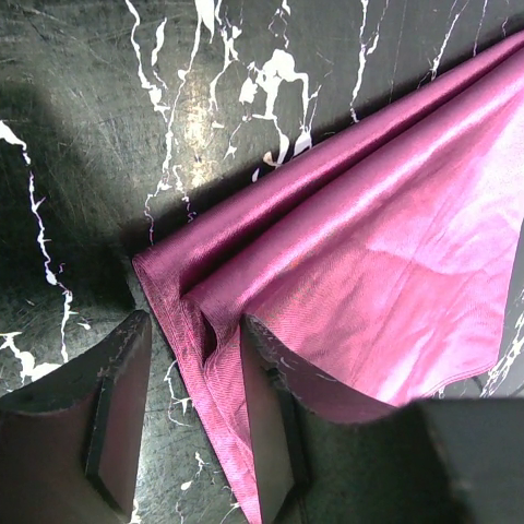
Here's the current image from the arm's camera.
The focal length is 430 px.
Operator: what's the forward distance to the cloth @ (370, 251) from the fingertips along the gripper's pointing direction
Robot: 2.4 inches.
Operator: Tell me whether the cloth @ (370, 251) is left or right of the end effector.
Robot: Right.
